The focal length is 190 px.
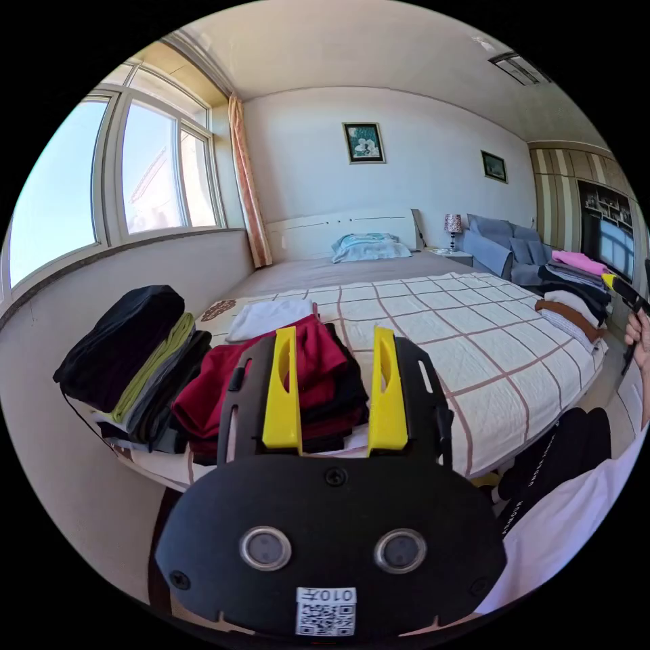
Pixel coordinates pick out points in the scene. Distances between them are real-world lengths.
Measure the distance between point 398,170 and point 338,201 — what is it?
33.73 inches

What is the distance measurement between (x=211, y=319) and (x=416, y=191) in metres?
2.506

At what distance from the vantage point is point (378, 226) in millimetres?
1986

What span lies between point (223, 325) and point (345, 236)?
5.746ft

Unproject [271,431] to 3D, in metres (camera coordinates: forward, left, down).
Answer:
(0.065, 0.021, 0.038)

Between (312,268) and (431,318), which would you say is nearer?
(431,318)

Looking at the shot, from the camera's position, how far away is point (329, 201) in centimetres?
191.2

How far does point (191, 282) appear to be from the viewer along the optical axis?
3.153 feet

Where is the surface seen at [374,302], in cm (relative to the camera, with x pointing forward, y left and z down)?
(78.4, -19.6, -12.0)

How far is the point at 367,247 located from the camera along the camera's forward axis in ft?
5.707

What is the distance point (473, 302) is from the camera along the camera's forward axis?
0.671m

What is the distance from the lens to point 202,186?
1373 millimetres

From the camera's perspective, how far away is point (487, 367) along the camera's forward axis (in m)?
0.360

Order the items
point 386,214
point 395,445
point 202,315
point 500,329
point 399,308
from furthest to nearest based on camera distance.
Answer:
point 386,214 > point 202,315 > point 399,308 > point 500,329 > point 395,445

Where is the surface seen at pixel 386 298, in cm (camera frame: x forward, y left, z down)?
(80.1, -25.6, -14.2)

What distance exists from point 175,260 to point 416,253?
2.026 m

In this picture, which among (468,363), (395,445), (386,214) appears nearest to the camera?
(395,445)

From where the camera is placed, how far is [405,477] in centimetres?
4.4

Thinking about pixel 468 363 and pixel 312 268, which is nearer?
pixel 468 363

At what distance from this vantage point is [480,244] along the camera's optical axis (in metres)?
1.597

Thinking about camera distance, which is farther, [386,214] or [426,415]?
[386,214]

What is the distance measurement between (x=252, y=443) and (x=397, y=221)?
8.096ft

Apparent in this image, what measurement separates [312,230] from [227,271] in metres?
1.149
